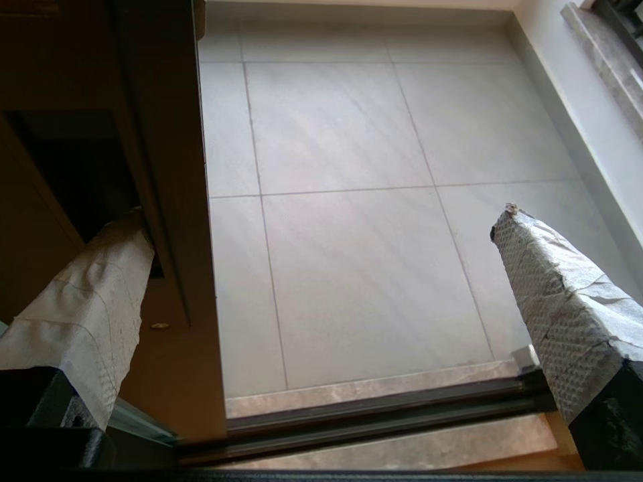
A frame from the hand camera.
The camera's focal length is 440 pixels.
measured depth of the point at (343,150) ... 1.50 metres
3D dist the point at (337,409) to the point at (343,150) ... 0.83 metres
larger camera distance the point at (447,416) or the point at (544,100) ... the point at (544,100)
